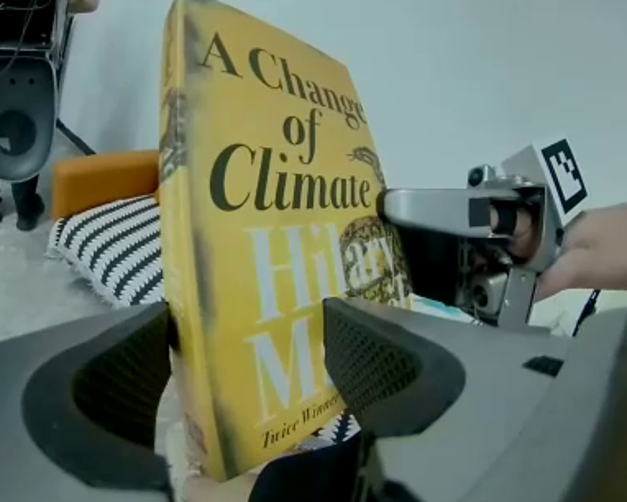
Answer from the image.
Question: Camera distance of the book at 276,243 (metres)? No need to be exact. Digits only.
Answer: 0.10

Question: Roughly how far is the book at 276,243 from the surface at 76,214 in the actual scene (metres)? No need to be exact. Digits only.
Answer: 0.87

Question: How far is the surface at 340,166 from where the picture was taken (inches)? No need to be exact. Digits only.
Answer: 5

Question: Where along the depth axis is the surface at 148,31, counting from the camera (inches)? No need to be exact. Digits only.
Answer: 28

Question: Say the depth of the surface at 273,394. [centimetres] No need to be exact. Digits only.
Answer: 10

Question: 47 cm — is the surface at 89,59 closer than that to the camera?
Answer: Nope.

